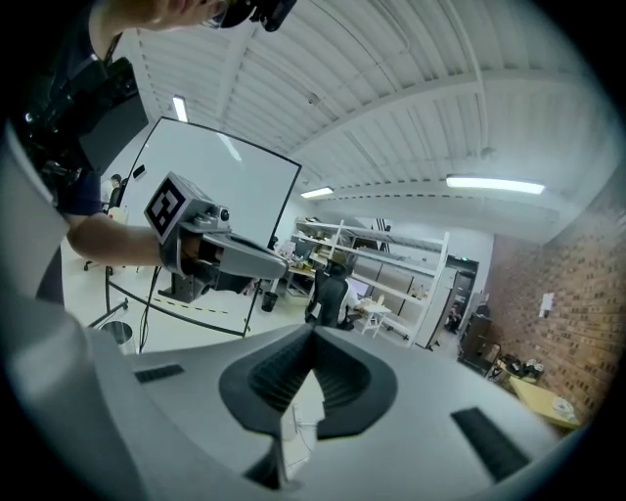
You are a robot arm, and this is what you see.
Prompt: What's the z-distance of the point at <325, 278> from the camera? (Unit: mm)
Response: That's 1604mm.

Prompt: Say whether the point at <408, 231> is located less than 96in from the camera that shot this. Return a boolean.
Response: false

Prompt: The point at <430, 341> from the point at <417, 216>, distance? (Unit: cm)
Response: About 260.7cm.

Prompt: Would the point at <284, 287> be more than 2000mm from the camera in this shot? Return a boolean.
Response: true

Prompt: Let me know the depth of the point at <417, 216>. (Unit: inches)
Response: Around 96.3in.

